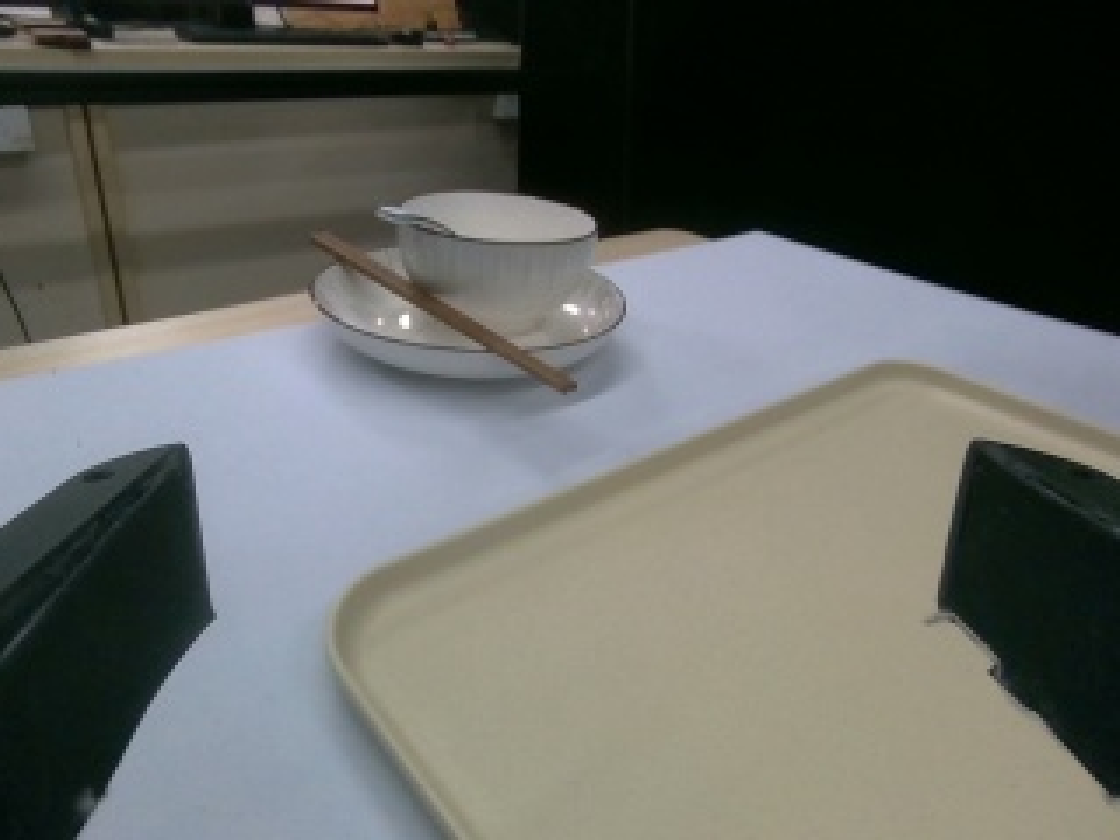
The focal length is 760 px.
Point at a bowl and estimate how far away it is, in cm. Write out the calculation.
Pixel: (505, 267)
Opposite edges: (397, 229), (582, 282)
Apparent span = sqrt((582 - 397)**2 + (282 - 229)**2) = 192 px
Physical span ~ 10.3 cm
Distance = focal length * physical span / apparent span = 760 * 10.3 / 192 = 40.8 cm
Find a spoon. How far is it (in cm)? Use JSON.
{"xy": [400, 218], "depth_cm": 37.9}
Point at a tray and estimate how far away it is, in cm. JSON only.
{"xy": [659, 663], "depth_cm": 23.7}
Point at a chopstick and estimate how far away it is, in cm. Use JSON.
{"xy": [449, 313], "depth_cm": 38.7}
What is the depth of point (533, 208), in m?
0.473
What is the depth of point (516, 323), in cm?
42.4
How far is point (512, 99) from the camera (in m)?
1.884
